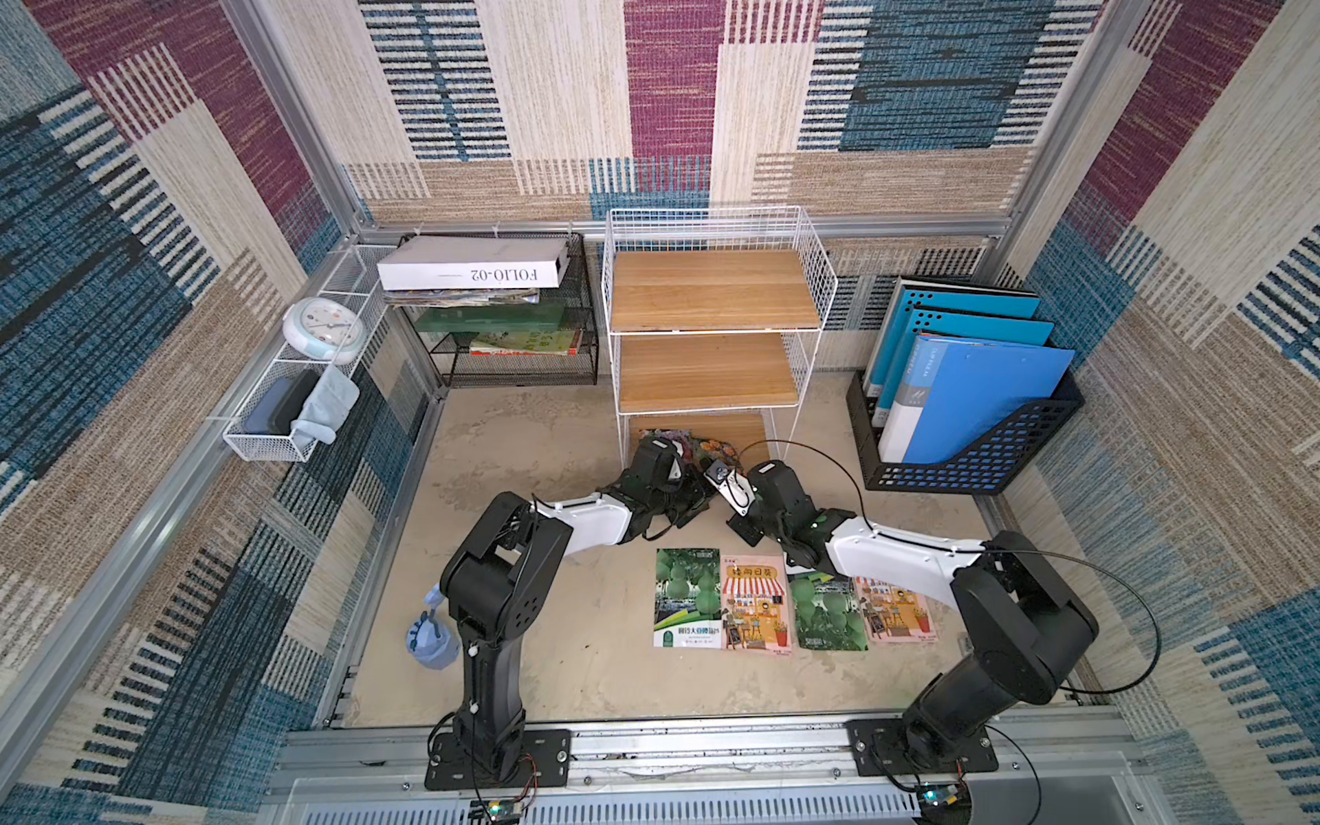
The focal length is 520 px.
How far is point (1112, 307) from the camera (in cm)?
77.4
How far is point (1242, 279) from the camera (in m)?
0.597
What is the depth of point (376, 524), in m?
1.019
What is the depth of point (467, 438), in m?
1.134
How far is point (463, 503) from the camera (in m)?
1.022
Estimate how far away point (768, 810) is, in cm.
71.1
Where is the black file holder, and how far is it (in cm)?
(988, 460), 94.0 cm
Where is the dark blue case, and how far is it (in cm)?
(281, 401), 66.3 cm
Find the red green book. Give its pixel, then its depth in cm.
(550, 342), 102.8 cm
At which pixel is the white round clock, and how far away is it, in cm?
(324, 328), 76.0 cm
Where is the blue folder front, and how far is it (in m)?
(954, 394), 0.889 m
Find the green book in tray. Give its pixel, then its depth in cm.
(545, 317), 103.3 cm
